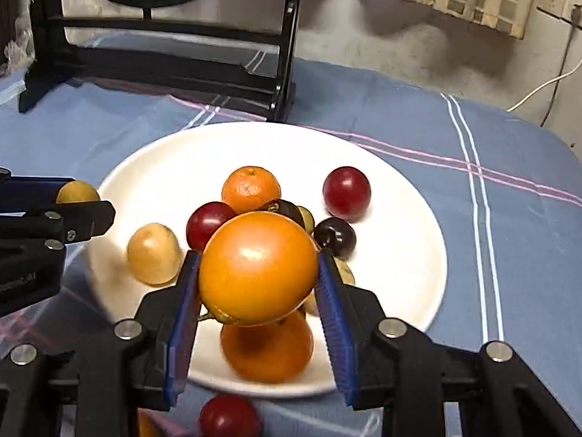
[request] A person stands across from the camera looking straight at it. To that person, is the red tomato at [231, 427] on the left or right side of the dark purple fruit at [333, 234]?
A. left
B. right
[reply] B
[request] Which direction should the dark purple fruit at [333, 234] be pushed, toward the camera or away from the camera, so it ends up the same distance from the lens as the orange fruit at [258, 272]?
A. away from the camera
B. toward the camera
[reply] B
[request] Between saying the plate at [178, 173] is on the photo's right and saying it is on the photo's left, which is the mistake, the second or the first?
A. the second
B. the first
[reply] B
